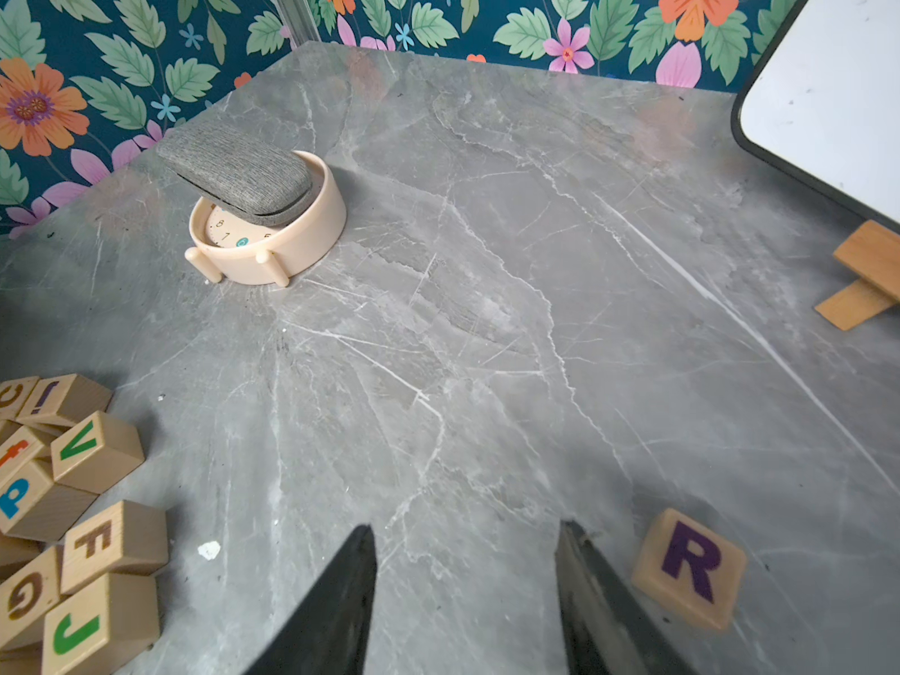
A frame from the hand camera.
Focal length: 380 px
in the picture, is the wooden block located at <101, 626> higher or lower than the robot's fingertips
lower

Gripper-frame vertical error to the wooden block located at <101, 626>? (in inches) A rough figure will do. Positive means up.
-4

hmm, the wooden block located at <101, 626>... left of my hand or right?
left

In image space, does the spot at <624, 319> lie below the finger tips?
no

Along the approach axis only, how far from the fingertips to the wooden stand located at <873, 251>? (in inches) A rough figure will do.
5

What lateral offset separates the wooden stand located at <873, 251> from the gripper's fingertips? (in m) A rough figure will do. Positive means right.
0.20

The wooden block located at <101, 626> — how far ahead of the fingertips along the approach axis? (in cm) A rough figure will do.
3

